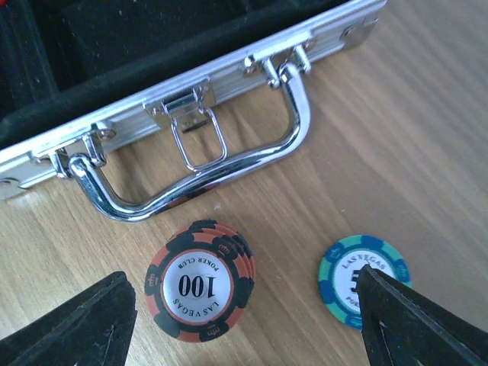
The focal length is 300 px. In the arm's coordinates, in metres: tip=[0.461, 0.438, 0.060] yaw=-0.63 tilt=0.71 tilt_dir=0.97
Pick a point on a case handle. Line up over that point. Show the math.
Case handle: pixel (199, 174)
Going straight down, the gripper lands at: (248, 283)
Offset right in the image ≈ -0.021 m
Offset up in the image ≈ 0.046 m
Image right, in the arm's axes = (cos(yaw), sin(yaw)) = (cos(-0.63), sin(-0.63)) = (0.808, -0.589)
Image up, in the arm's axes = (-sin(yaw), cos(yaw)) = (0.589, 0.808)
Move = offset right × image right + offset up × image up = -0.021 × (0.808, -0.589) + 0.046 × (0.589, 0.808) = (0.010, 0.050) m
Target = tip + move = (0.461, 0.438) + (0.010, 0.050) = (0.471, 0.488) m
Length of the move = √(0.010² + 0.050²) = 0.051 m
Lined up already (within 0.02 m)? 0.051 ≥ 0.02, so no
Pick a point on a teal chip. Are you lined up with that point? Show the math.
Teal chip: pixel (347, 274)
Going straight down, the gripper lands at: (248, 283)
Offset right in the image ≈ 0.043 m
Offset up in the image ≈ 0.002 m
Image right, in the arm's axes = (cos(yaw), sin(yaw)) = (cos(-0.63), sin(-0.63)) = (0.808, -0.589)
Image up, in the arm's axes = (-sin(yaw), cos(yaw)) = (0.589, 0.808)
Move = offset right × image right + offset up × image up = 0.043 × (0.808, -0.589) + 0.002 × (0.589, 0.808) = (0.036, -0.024) m
Target = tip + move = (0.461, 0.438) + (0.036, -0.024) = (0.497, 0.414) m
Length of the move = √(0.036² + (-0.024)²) = 0.043 m
Lined up (within 0.02 m)? 0.043 ≥ 0.02, so no
